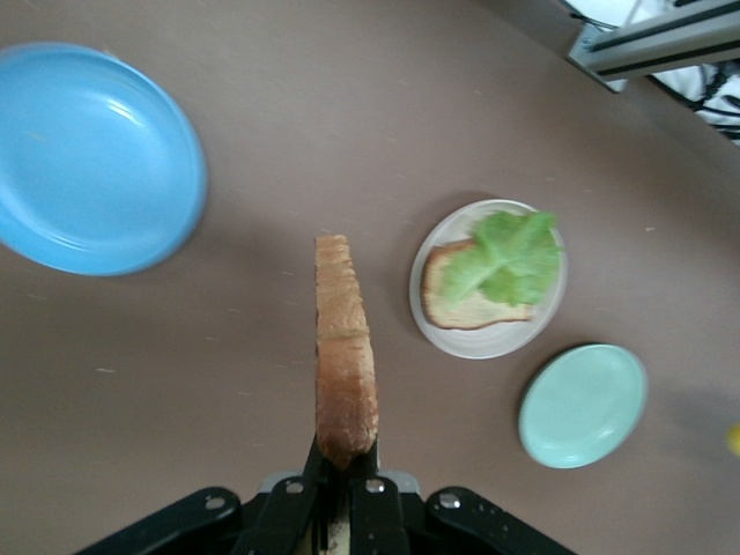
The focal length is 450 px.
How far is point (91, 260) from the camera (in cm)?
42.8
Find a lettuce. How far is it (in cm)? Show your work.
Location: (512, 263)
Opposite edges: (501, 212), (501, 302)
Span in pixels = 302 - 212 = 90 px
True span ~ 10.5 cm
Distance from the camera = focal length * true span / span in pixels = 450 * 10.5 / 90 = 52.5 cm
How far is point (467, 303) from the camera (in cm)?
53.0
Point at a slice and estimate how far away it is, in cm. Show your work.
Location: (345, 369)
Opposite edges: (317, 352), (371, 352)
Span in pixels = 371 - 317 = 54 px
True span ~ 1.6 cm
Distance from the camera = focal length * true span / span in pixels = 450 * 1.6 / 54 = 13.3 cm
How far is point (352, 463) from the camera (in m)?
0.13
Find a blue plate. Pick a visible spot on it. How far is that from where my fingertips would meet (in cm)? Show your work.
Where the fingertips would meet: pixel (345, 451), depth ~ 16.4 cm
Blue plate: pixel (582, 407), depth ~ 65.0 cm
Forward = object depth - fingertip depth = 65.0 - 16.4 = 48.6 cm
Right of the fingertips ~ 31.4 cm
Down from the fingertips ~ 12.0 cm
Distance = sqrt(forward**2 + right**2 + down**2) = sqrt(48.6**2 + 31.4**2 + 12.0**2) = 59.1 cm
